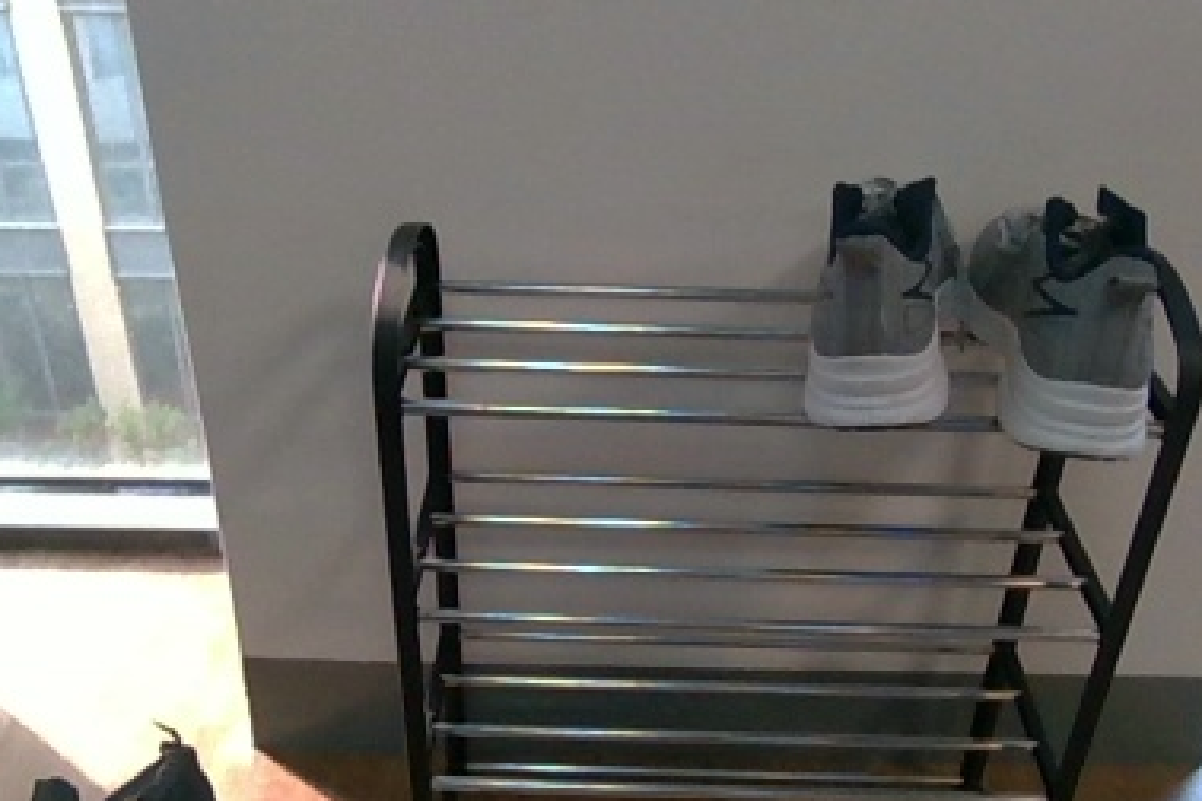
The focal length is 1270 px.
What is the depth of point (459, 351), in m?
0.918
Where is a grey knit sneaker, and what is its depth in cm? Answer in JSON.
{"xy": [872, 363], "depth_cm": 73.6}
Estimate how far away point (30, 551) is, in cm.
140.4
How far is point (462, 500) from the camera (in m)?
1.001
